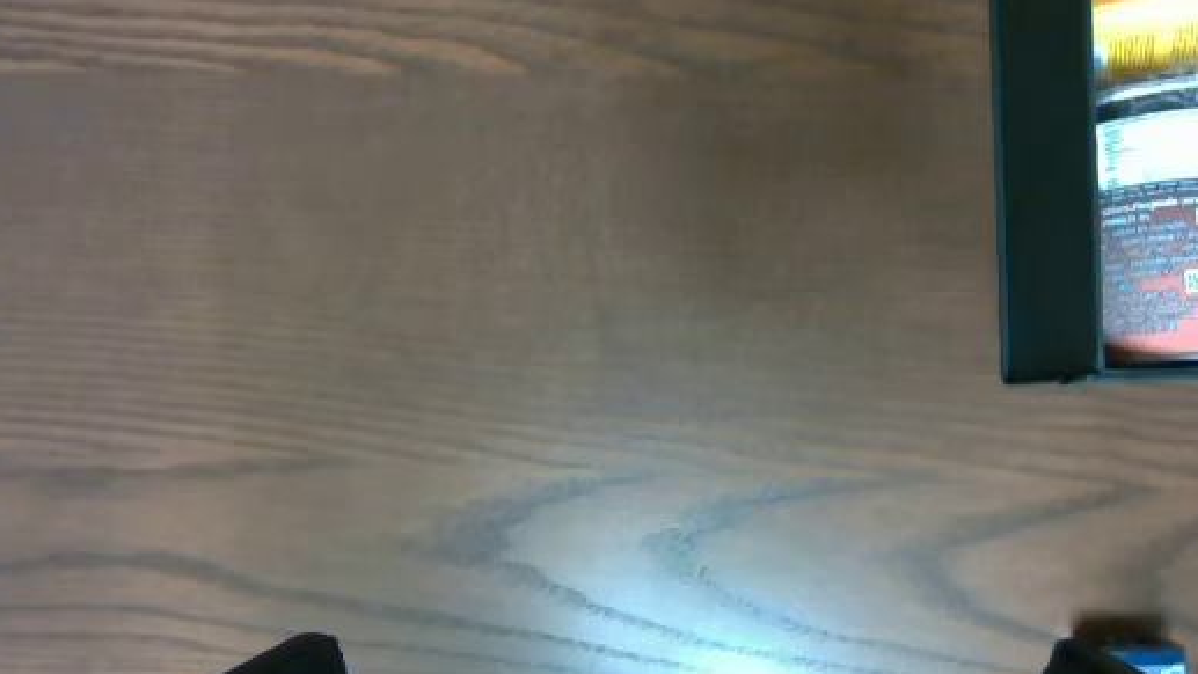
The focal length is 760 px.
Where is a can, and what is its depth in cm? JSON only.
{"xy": [1171, 114], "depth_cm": 26.5}
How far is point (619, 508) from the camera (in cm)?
34.6
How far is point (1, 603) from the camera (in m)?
0.36
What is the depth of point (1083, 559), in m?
0.34
